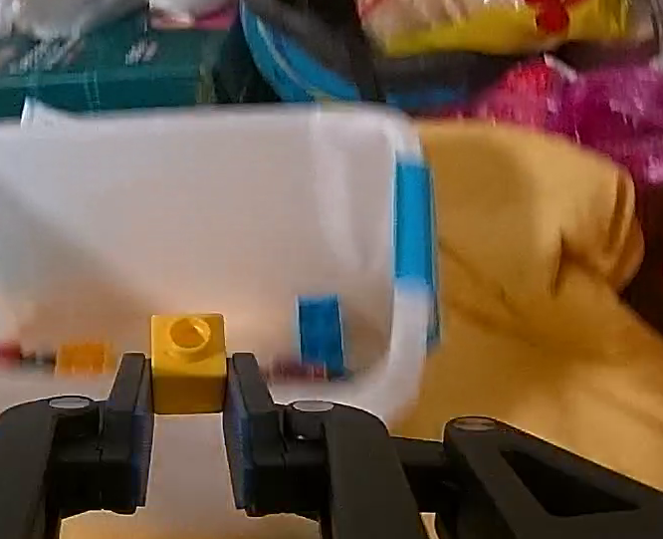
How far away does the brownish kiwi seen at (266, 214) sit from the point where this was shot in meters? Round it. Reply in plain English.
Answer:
I can't spot any brownish kiwi.
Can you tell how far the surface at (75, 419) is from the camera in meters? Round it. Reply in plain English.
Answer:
0.10 metres from the camera.
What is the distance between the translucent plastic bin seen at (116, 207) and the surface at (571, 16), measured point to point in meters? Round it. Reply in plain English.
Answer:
Best guess: 0.32 metres.
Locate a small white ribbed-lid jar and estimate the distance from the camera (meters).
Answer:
This image doesn't seem to have a small white ribbed-lid jar in it.
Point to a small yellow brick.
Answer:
(188, 362)
